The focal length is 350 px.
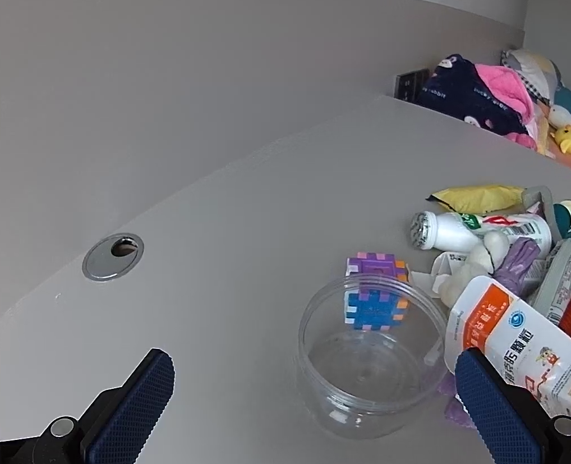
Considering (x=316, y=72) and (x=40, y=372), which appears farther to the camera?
(x=316, y=72)

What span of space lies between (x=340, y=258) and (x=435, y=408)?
14.8 centimetres

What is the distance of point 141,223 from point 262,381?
0.21 meters

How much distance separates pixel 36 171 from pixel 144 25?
15.6cm

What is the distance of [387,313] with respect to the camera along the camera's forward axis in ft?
0.72

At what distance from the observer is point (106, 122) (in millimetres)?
272

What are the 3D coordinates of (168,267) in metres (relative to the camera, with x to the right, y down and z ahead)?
(-0.101, 0.029, 0.287)

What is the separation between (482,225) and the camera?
0.913 feet

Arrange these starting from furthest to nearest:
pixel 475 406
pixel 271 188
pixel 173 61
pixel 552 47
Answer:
pixel 552 47, pixel 271 188, pixel 173 61, pixel 475 406

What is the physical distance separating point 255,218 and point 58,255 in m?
0.20

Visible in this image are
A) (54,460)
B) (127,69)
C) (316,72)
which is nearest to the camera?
(54,460)

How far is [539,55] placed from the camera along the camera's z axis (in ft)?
4.86

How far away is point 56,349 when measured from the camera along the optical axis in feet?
0.73

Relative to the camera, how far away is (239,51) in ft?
1.15

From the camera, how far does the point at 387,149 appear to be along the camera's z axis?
452 millimetres

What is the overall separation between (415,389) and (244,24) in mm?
384

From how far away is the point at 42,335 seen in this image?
230mm

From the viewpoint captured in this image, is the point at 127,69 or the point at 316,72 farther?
the point at 316,72

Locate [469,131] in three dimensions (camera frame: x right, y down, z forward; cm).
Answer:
(31.2, -18.3, 52.4)

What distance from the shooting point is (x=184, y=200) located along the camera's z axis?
0.36 meters

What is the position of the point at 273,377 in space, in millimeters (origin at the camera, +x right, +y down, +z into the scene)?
(-9, 93, 208)

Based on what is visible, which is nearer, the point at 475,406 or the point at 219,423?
the point at 475,406

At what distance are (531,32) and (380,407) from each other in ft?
10.36
